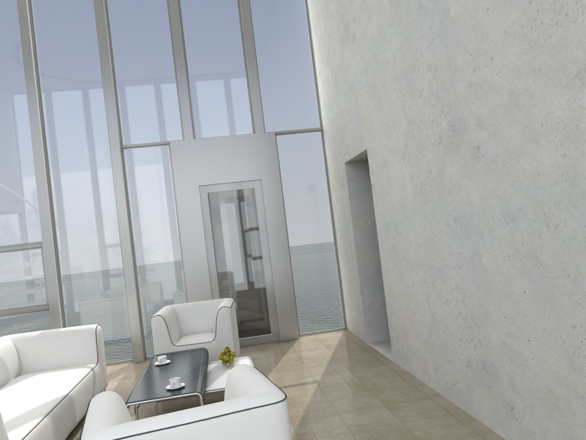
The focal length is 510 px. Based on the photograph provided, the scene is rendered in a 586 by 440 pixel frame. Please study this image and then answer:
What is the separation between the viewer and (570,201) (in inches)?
87.8

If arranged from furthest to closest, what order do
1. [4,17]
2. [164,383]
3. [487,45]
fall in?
[4,17], [164,383], [487,45]

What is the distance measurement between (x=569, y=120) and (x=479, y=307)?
4.47 ft

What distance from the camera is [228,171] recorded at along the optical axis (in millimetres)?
6527

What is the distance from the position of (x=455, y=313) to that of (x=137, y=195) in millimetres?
4403

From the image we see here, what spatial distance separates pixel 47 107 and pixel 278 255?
3.45 m

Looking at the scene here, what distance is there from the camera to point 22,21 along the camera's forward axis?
624cm

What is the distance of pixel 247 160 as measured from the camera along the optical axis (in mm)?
6566

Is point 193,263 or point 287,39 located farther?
point 287,39

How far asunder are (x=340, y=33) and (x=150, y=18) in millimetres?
2682

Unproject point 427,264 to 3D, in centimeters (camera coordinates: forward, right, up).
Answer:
(387, 102, -34)

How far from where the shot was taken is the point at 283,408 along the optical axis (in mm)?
2100

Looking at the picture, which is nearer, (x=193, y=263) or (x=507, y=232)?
(x=507, y=232)

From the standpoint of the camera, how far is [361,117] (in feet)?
16.7

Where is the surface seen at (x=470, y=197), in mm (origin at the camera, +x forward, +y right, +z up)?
(3101, 1082, 135)

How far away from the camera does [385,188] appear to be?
4.59 meters

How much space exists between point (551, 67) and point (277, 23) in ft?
16.9

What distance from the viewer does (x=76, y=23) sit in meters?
6.45

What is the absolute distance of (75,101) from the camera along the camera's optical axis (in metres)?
6.41

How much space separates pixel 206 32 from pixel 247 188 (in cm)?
212

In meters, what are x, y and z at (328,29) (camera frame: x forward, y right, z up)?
(5.96, 0.41, 2.23)

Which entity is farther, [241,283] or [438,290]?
[241,283]

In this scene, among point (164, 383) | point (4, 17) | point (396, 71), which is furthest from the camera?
point (4, 17)
